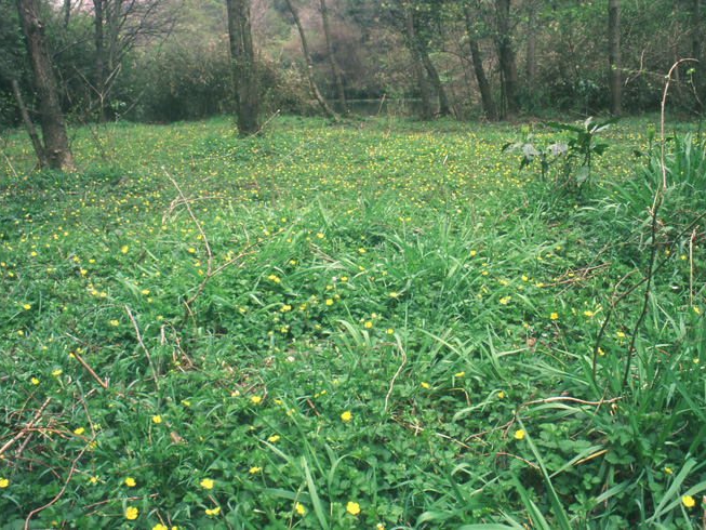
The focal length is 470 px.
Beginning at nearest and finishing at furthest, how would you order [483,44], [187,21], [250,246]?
[250,246], [483,44], [187,21]

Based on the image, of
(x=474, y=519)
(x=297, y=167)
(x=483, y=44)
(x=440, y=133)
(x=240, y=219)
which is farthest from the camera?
(x=483, y=44)

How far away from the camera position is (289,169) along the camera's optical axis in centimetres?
709

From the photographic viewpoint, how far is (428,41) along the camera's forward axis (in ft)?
43.3

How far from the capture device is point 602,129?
4.21 m

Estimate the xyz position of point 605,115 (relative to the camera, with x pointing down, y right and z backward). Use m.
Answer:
(-3.91, 6.60, -11.99)

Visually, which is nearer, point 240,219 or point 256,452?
point 256,452

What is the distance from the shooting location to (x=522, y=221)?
4.01 meters

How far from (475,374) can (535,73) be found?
553 inches

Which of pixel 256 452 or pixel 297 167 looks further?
pixel 297 167

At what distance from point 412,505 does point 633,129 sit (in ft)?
34.0

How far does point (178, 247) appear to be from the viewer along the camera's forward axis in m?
3.73

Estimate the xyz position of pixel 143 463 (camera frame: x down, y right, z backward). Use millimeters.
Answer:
(779, -822, -1847)

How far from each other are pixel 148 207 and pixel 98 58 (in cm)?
1209

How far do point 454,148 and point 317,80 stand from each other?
20.9 meters

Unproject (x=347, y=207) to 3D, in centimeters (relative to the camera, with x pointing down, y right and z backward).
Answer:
(-57, -5, -460)

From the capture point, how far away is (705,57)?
36.7 ft

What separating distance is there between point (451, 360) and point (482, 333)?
0.93ft

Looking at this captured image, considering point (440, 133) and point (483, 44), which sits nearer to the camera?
point (440, 133)

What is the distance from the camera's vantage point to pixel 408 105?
1643 cm

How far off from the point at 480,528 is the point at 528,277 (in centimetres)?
198

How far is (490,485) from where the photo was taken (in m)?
1.69

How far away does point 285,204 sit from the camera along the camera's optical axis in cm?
479
